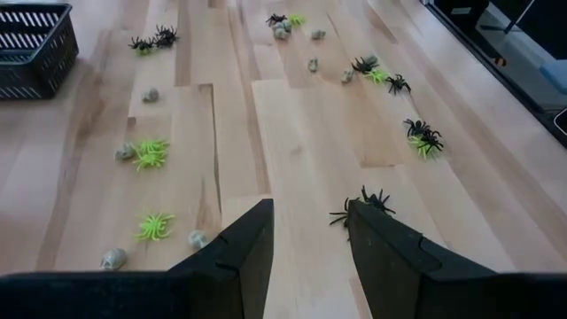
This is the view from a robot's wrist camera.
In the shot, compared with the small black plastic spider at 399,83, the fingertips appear lower.
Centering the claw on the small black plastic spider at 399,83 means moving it 5.0 inches to the right and 1.0 inches up.
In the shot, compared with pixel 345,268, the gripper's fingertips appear higher.
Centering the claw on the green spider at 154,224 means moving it 4.4 inches to the left and 2.6 inches down.
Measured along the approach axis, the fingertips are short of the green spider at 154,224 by 3.8 inches.
